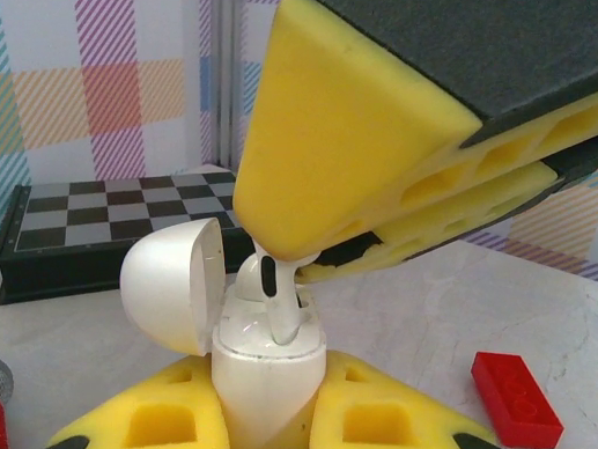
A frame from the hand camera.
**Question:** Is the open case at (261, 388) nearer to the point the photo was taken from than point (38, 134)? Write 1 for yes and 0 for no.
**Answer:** 1

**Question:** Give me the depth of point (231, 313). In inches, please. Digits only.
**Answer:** 3.2

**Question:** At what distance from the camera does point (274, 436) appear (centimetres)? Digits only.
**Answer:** 7.3

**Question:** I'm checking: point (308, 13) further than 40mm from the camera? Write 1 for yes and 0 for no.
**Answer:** 1

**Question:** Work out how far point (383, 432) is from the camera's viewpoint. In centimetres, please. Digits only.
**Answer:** 7.1

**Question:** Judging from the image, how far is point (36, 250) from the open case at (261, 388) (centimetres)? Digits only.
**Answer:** 37.8

